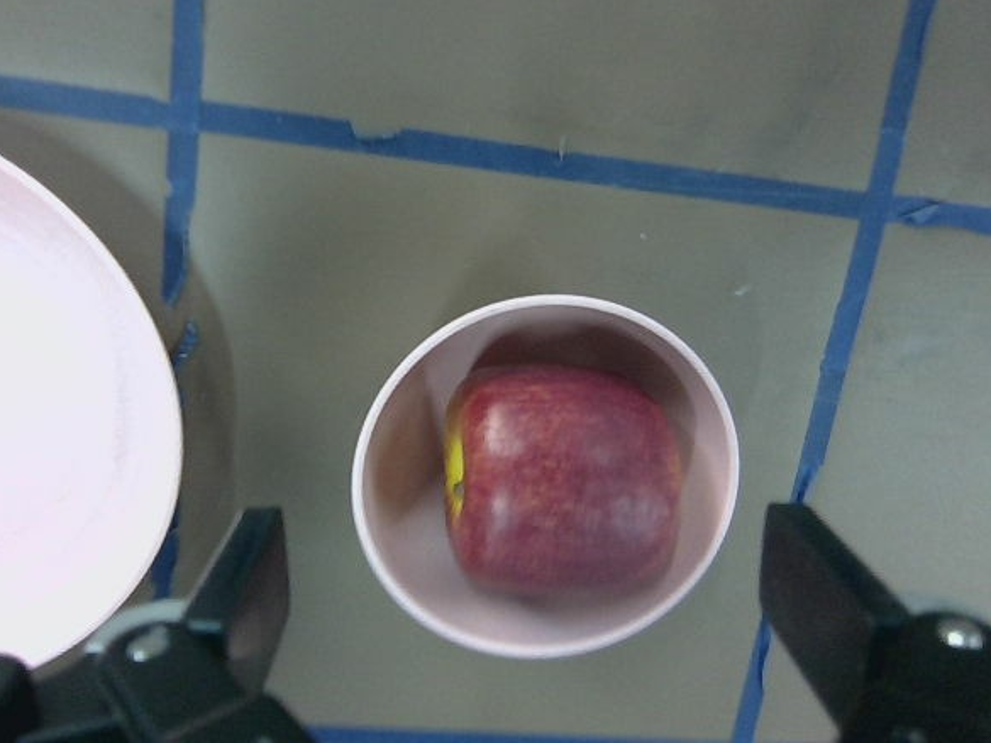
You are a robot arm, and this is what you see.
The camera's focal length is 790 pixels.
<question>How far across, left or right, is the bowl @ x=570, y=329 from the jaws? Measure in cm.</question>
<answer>I'd say 2.1 centimeters to the right.</answer>
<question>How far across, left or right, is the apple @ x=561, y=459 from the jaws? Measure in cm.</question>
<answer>I'd say 1.5 centimeters to the right.</answer>
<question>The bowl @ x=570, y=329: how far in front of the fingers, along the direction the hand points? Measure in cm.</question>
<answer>Approximately 10.9 centimeters.</answer>
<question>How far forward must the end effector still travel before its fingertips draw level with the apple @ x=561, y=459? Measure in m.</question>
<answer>0.066 meters along the approach axis.</answer>
